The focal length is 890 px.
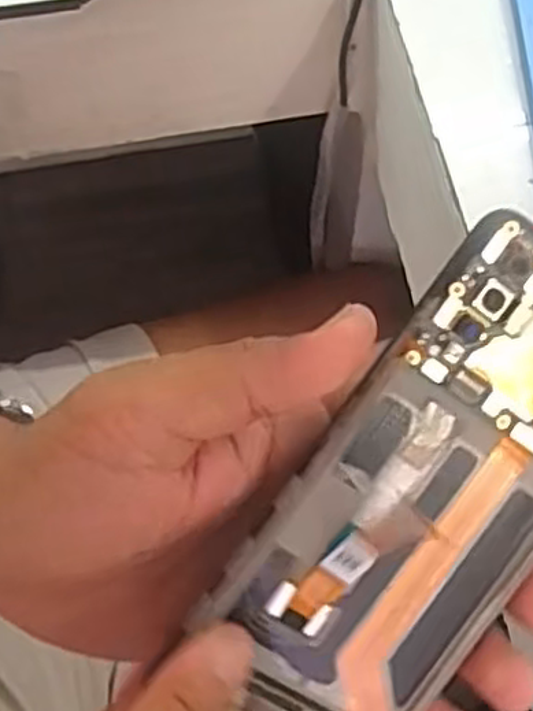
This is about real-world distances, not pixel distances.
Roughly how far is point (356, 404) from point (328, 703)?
85mm

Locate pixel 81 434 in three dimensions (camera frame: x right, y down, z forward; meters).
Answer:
(-0.043, 0.019, 0.218)

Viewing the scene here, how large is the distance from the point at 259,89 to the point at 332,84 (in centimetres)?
4.0

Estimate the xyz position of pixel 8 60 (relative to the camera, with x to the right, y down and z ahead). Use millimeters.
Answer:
(-124, -143, 434)

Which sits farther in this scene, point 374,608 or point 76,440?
point 374,608

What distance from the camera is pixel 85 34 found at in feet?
1.386

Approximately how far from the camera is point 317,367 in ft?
0.698

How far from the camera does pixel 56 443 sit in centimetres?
22.1

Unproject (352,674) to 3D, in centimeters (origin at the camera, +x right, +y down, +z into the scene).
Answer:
(2.4, 8.8, 24.9)

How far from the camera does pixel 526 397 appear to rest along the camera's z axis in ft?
0.759

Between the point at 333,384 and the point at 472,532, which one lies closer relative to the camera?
the point at 333,384

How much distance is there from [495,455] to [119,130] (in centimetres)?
33.1

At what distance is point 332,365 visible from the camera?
21.3 cm

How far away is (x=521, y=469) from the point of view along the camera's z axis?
238 millimetres

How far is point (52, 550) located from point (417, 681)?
0.353ft

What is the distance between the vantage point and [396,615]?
0.809 feet

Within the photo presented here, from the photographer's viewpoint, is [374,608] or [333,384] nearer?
[333,384]

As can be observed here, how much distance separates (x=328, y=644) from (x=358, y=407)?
67mm

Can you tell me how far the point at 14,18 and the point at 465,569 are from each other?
1.036ft

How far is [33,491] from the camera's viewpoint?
22.4 centimetres

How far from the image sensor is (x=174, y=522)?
0.764ft
